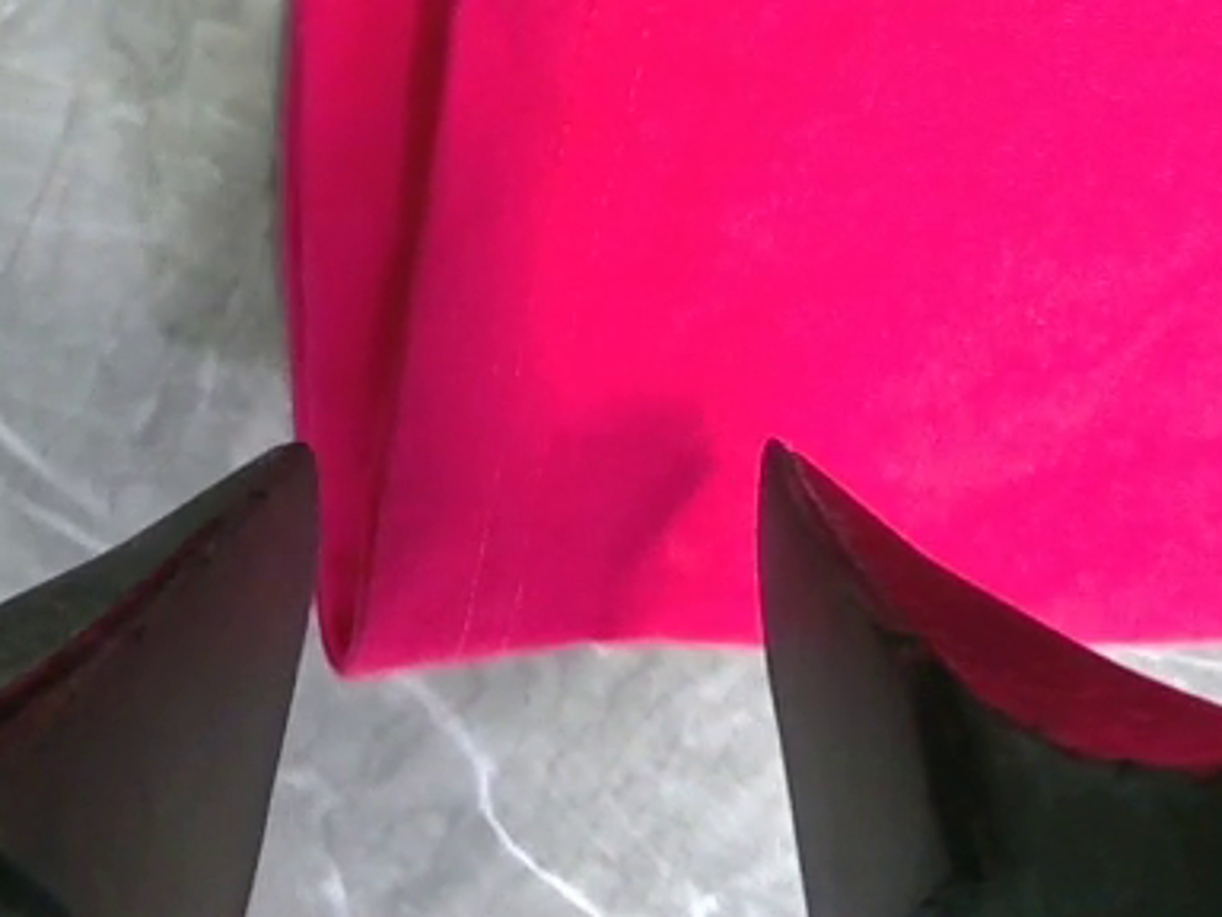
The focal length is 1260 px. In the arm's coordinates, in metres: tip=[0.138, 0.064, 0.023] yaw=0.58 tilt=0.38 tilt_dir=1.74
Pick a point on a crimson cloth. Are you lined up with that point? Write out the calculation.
Crimson cloth: at (937, 23)
Where the gripper would land: (517, 404)
Gap right in the picture ≈ 0.050 m
Gap up in the picture ≈ 0.047 m
Picture right, in the arm's axes = (cos(yaw), sin(yaw)) = (cos(0.58), sin(0.58)) = (0.836, 0.548)
Picture up, in the arm's axes = (-sin(yaw), cos(yaw)) = (-0.548, 0.836)
Move = gap right × picture right + gap up × picture up = 0.050 × (0.836, 0.548) + 0.047 × (-0.548, 0.836) = (0.016, 0.067) m
Target = tip + move = (0.138, 0.064) + (0.016, 0.067) = (0.154, 0.131) m
Length of the move = √(0.016² + 0.067²) = 0.069 m
Lined up (within 0.02 m)? 0.069 ≥ 0.02, so no
